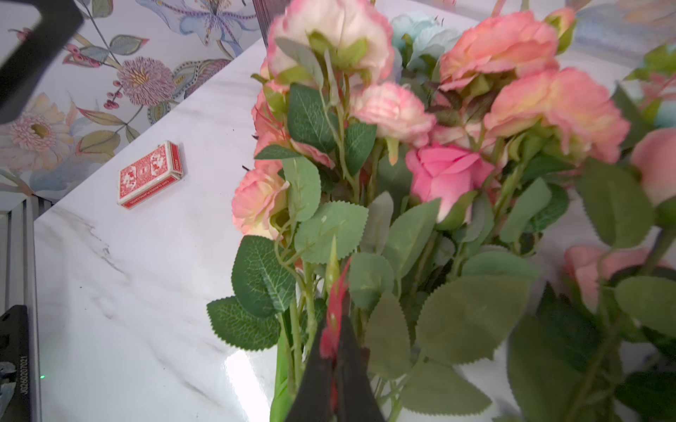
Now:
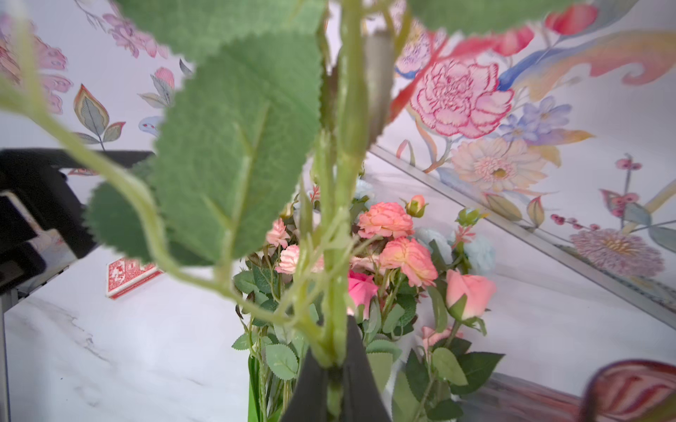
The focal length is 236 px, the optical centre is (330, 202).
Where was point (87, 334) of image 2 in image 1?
[104, 244]
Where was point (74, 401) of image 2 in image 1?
[92, 310]
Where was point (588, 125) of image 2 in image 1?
out of view
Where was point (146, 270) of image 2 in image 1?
[157, 175]
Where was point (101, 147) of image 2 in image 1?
[93, 26]
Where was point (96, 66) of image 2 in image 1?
out of view
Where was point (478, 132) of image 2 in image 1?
out of view
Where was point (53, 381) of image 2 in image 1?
[74, 289]
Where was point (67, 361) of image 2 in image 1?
[86, 270]
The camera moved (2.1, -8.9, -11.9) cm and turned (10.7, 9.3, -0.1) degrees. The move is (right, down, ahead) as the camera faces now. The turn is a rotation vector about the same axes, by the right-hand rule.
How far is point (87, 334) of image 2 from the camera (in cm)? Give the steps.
In image 1: (104, 244)
Lens distortion: small, but non-square pixels can throw off triangulation
Estimated depth ≈ 38.4 cm
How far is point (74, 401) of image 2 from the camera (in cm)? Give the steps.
In image 1: (92, 310)
Lens distortion: small, but non-square pixels can throw off triangulation
Estimated depth ≈ 33.5 cm
